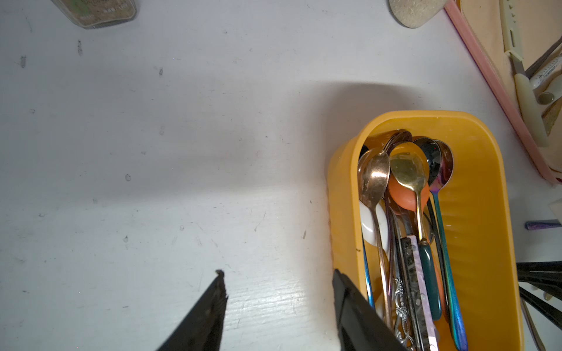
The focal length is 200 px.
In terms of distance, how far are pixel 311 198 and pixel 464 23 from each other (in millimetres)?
302

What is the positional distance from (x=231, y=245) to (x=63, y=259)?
12.8 centimetres

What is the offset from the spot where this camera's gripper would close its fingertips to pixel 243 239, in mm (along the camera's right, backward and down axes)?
(-34, -93, 10)

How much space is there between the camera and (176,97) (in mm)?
181

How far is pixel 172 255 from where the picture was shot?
0.567 ft

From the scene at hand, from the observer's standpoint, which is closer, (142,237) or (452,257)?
(142,237)

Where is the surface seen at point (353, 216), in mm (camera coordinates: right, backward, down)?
(54, -146, 31)

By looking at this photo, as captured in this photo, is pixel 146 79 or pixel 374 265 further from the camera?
pixel 374 265

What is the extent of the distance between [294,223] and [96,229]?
0.170 m

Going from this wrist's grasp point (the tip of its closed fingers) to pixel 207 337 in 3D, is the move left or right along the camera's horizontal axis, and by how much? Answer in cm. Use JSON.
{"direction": "left", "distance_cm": 2.6}

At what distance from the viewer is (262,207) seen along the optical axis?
19.4 cm

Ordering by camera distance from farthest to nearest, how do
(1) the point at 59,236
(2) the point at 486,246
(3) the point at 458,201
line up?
1. (3) the point at 458,201
2. (2) the point at 486,246
3. (1) the point at 59,236

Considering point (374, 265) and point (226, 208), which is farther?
point (374, 265)

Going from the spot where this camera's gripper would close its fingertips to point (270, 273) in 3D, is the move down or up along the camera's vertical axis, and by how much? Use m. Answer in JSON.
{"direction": "down", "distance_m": 0.043}

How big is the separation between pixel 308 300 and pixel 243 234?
3.66 inches

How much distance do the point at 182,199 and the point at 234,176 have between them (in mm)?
49

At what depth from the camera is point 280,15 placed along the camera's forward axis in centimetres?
21.0

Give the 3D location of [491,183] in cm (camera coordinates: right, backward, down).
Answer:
(20.5, -18.9, 1.0)

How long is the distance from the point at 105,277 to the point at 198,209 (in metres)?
0.086

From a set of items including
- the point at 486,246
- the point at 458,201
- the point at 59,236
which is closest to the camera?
the point at 59,236

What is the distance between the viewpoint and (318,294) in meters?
0.202

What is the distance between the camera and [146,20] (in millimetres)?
178

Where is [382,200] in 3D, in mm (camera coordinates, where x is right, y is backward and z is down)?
(109, -208, 28)

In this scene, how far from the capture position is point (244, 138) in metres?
0.193

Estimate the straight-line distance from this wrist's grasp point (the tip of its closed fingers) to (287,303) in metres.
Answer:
0.122

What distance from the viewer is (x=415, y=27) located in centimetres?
24.7

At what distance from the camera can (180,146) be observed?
179 millimetres
